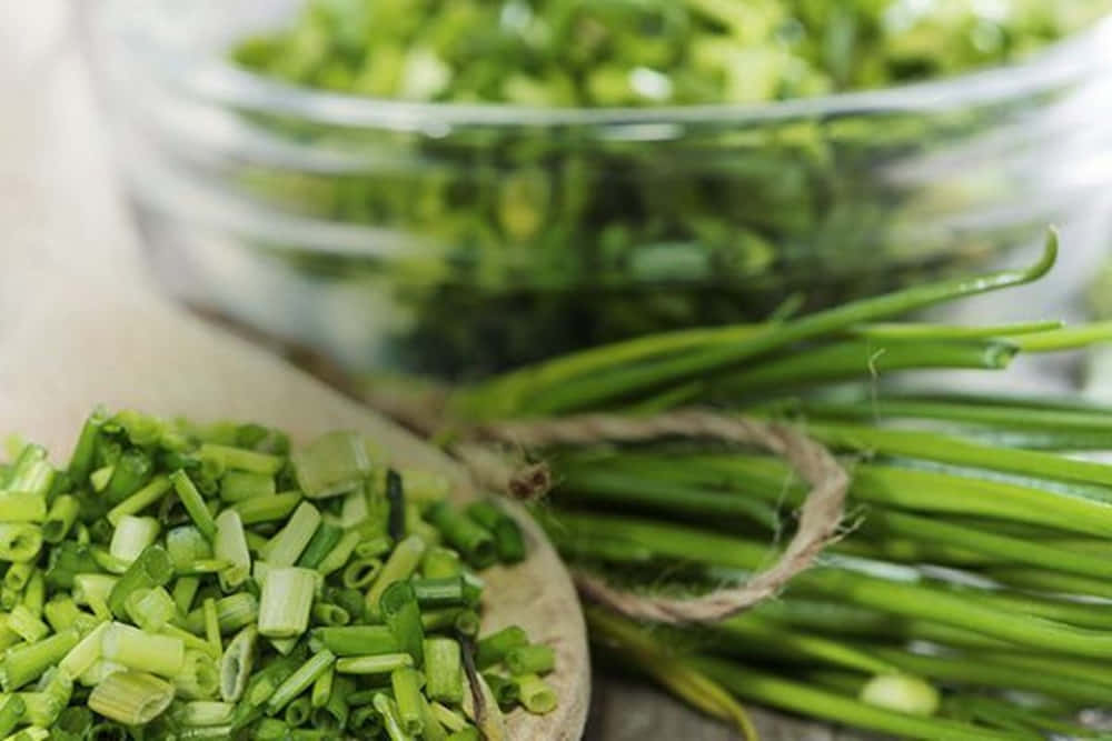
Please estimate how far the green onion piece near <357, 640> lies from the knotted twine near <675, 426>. Estimated: 64mm.
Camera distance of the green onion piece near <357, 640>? I'd estimate 285mm.
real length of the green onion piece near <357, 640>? around 10mm
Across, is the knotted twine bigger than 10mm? yes
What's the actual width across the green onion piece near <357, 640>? I'd estimate 3mm.
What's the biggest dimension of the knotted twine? It comes to about 51mm.
